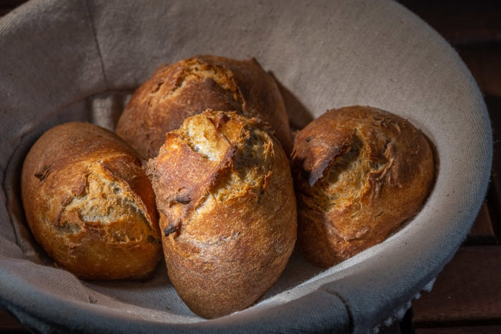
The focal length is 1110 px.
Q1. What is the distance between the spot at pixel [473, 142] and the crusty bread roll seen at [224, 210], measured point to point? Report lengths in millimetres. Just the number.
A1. 114

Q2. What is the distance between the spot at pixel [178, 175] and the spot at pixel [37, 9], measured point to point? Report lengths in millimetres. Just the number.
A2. 129

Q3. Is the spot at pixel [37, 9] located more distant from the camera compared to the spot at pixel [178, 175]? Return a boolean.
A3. True

